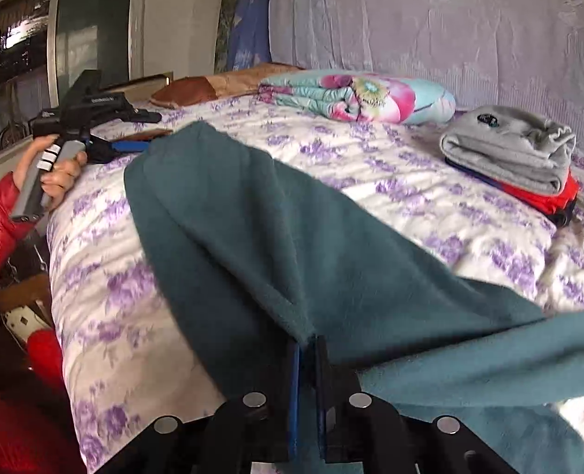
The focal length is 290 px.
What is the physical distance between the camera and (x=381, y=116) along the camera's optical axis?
559 millimetres

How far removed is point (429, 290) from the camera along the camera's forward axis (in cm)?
16.3

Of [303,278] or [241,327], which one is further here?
[303,278]

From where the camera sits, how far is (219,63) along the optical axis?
1.625m

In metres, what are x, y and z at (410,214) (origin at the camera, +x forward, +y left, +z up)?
(0.276, -0.121, 0.026)

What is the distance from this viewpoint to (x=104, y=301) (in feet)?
0.533

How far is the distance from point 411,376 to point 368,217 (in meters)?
0.139

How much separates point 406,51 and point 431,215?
0.809m

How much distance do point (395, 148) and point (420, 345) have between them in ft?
1.380

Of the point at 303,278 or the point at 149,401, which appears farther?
the point at 303,278

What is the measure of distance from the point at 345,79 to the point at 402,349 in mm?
593

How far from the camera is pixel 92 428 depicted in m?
0.093

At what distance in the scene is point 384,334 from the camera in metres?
0.141

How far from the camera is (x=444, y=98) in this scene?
0.673 m

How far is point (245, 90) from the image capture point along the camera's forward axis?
83.7cm

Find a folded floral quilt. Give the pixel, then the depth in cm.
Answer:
(360, 96), 53.3 cm

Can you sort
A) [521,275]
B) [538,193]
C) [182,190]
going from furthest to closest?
1. [538,193]
2. [182,190]
3. [521,275]

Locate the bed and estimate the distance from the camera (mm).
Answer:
[466,217], 278 mm

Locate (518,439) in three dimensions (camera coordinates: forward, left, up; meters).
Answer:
(0.081, -0.115, -0.098)

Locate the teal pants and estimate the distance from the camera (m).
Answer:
[258,235], 0.204 m
